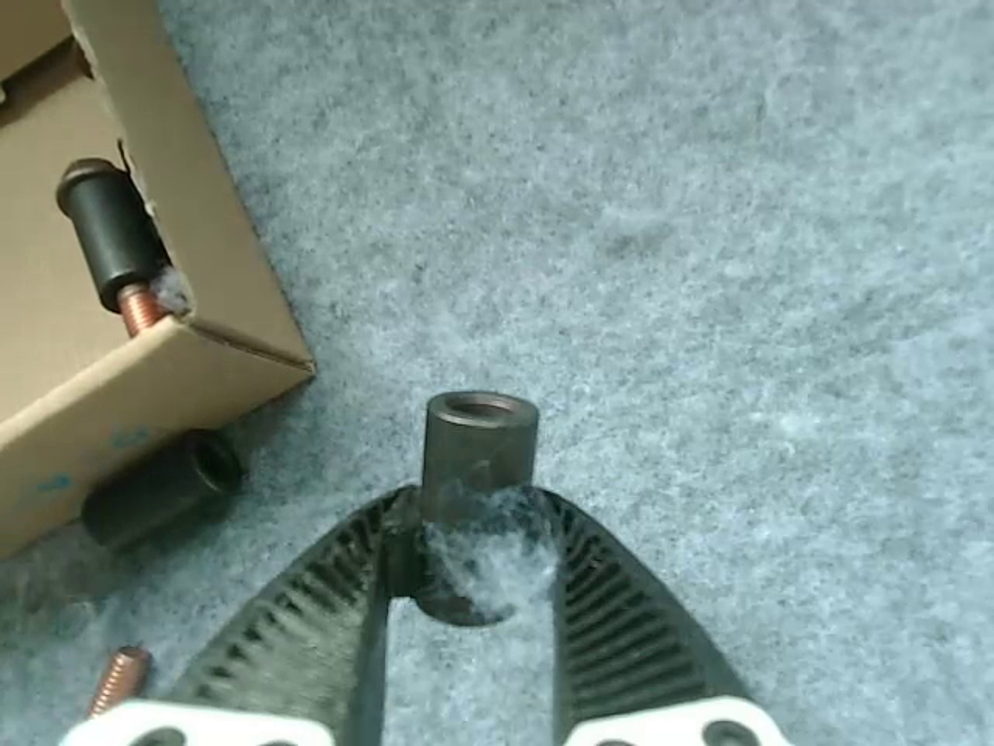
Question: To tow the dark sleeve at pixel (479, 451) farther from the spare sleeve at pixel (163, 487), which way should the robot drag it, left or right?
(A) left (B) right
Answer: B

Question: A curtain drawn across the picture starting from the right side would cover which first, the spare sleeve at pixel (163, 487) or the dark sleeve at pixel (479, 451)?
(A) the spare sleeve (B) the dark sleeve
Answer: B

